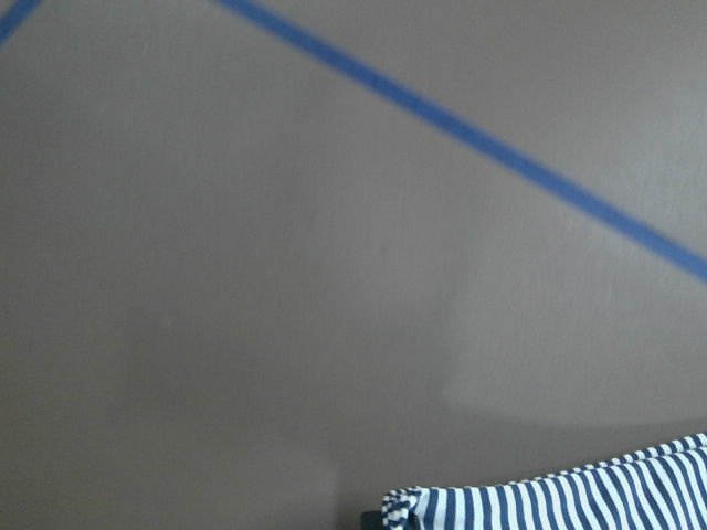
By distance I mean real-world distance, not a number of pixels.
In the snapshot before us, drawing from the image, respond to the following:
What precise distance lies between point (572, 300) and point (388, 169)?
0.357ft

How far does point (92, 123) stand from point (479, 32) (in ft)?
0.663

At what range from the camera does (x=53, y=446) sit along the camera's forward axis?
21.9cm

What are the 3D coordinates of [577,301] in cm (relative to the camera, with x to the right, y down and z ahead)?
(10.7, 1.6, 24.6)

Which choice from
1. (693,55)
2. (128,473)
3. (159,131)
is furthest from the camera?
(693,55)

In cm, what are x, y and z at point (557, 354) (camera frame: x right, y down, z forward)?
(9.5, 4.1, 24.1)

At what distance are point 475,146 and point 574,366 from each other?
0.116 m

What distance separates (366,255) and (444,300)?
0.043 meters

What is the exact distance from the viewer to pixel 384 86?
26.0 cm

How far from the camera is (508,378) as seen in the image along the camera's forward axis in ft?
0.777

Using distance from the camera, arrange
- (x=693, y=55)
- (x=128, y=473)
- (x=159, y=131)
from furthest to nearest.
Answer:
(x=693, y=55) > (x=159, y=131) > (x=128, y=473)

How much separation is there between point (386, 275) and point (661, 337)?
0.136 metres

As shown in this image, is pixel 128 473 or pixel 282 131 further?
pixel 282 131

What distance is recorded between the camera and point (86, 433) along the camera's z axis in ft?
0.726

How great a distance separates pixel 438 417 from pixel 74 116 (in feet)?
0.737

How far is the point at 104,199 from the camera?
241 mm

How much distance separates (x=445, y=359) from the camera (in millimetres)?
236

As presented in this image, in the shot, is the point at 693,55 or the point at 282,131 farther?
the point at 693,55

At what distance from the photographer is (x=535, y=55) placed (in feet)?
0.886

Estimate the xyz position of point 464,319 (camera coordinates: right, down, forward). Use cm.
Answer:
(5.2, 2.4, 24.0)

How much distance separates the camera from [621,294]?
0.248 m

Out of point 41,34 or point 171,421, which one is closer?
point 171,421

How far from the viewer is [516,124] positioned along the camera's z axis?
0.261 metres
